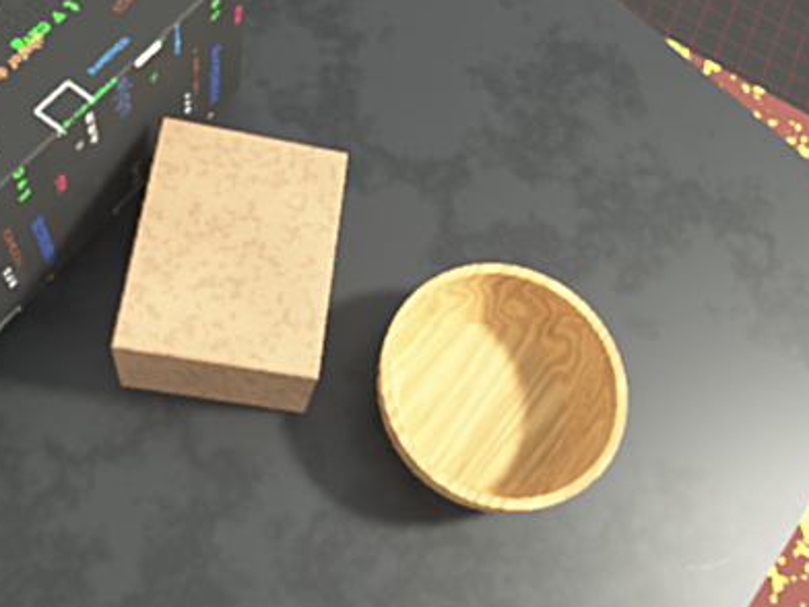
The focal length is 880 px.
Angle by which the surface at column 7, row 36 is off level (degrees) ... 0
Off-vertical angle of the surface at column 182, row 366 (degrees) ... 1
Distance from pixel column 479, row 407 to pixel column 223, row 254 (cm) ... 11.3
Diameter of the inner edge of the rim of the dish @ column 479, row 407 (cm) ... 8.4
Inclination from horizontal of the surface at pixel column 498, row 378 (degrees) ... 0
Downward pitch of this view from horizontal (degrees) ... 64
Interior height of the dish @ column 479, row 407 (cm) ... 2.9
